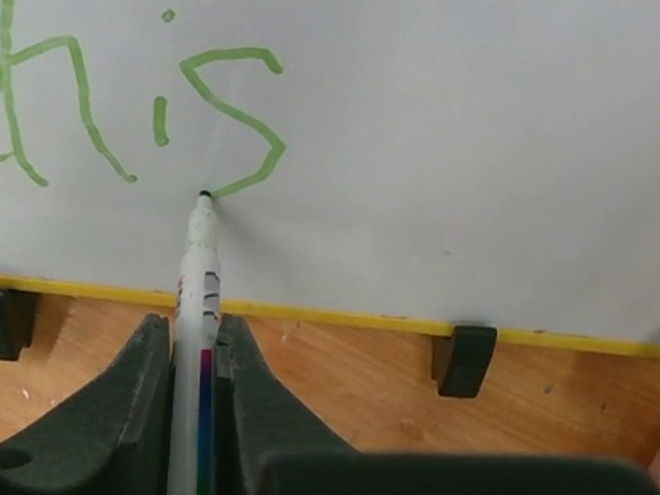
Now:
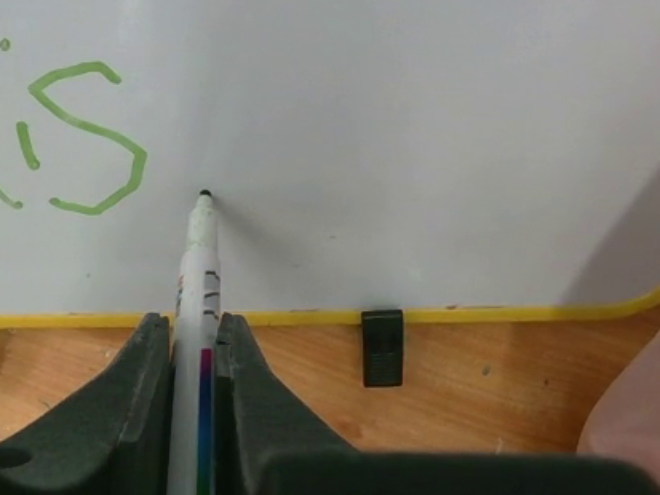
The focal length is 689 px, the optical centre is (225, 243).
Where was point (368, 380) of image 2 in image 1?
[443, 390]
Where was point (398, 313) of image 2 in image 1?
[492, 331]
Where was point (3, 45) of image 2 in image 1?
[167, 16]
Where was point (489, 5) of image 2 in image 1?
out of view
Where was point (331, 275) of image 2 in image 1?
[433, 287]
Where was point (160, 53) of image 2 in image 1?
[333, 50]
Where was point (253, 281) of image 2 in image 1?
[353, 283]
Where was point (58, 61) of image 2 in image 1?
[220, 41]
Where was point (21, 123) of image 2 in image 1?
[160, 98]
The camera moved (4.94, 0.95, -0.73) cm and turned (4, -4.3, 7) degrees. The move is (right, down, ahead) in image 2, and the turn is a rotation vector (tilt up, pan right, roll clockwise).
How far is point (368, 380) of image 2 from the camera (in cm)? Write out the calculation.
In image 1: (443, 390)
Lens distortion: small
With the camera's turn undone = (443, 390) rotated by (-4, 4.3, -7) degrees = (526, 414)
Shift in x = 526 - 368 = 158 px
Pixels from centre = 526 - 225 = 301 px
Depth = (focal length * move right - pixels from centre * move ahead) / shift = (689 * 4.94 - 301 * (-0.73)) / 158 = (3403.66 - (-219.73)) / 158 = 3623.39 / 158 = 22.9 cm
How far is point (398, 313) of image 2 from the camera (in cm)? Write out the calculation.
In image 1: (492, 331)
Lens distortion: small
With the camera's turn undone = (492, 331) rotated by (-4, 4.3, -7) degrees = (569, 346)
Shift in x = 569 - 398 = 171 px
Pixels from centre = 569 - 225 = 344 px
Depth = (focal length * move right - pixels from centre * move ahead) / shift = (689 * 4.94 - 344 * (-0.73)) / 171 = (3403.66 - (-251.12)) / 171 = 3654.78 / 171 = 21.4 cm
